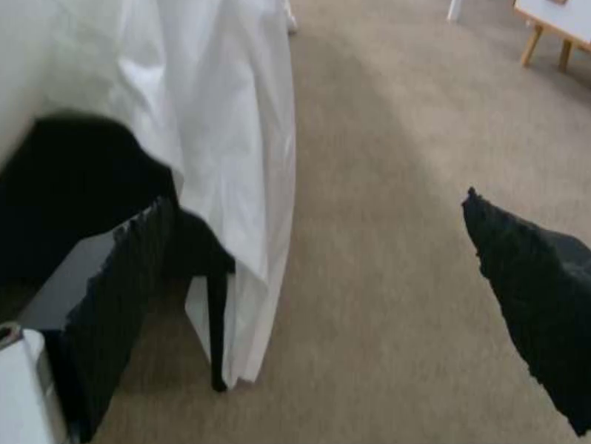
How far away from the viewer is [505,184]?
0.98 metres

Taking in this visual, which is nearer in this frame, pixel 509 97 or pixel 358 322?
pixel 358 322

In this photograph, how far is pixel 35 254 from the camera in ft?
1.27

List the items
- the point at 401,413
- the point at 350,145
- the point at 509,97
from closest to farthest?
the point at 401,413
the point at 350,145
the point at 509,97

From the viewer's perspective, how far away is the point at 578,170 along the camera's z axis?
3.476 ft

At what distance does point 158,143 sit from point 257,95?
0.10 m

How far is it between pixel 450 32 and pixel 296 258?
1.81 meters

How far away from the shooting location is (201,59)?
0.959 ft

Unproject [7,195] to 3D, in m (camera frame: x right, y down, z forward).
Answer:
(-0.287, -0.020, 0.353)

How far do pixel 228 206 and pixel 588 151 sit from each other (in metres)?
1.28

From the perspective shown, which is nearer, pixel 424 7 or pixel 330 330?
pixel 330 330

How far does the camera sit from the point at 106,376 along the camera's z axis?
86 mm

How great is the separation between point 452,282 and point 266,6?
56.6 cm

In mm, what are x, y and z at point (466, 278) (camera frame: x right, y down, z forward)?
(342, 85, 729)

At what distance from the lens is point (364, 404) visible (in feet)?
1.79

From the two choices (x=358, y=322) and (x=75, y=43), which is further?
(x=358, y=322)

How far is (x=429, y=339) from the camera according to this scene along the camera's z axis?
62.6 centimetres

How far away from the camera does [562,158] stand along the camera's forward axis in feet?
3.62

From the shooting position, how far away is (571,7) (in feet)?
4.60

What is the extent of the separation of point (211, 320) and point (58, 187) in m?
0.22

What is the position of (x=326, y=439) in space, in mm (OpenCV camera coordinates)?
(42, 228, 509)

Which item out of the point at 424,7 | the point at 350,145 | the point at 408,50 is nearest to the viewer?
the point at 350,145

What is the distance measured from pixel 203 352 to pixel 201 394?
2.26 inches
